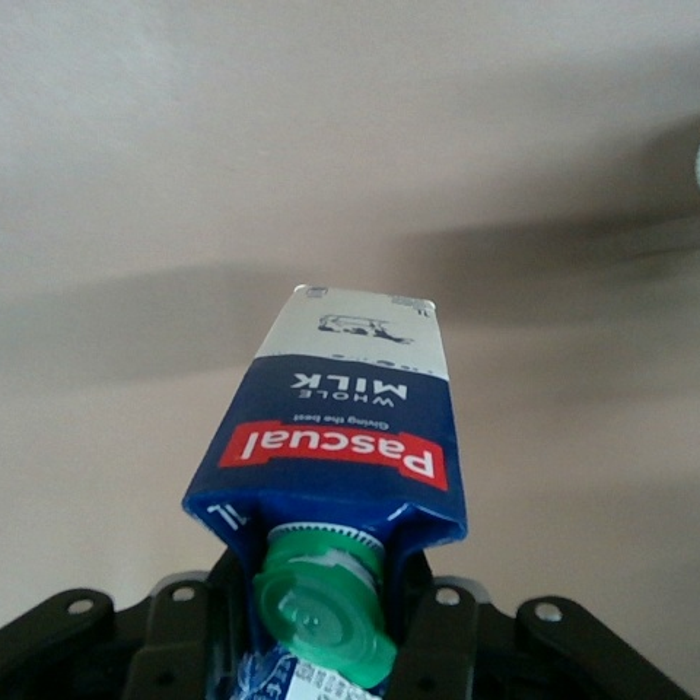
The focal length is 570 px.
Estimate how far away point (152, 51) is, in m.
0.376
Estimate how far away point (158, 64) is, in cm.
38.0
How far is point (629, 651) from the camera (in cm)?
9.9
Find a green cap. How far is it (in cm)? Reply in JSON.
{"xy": [317, 584], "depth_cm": 11.5}
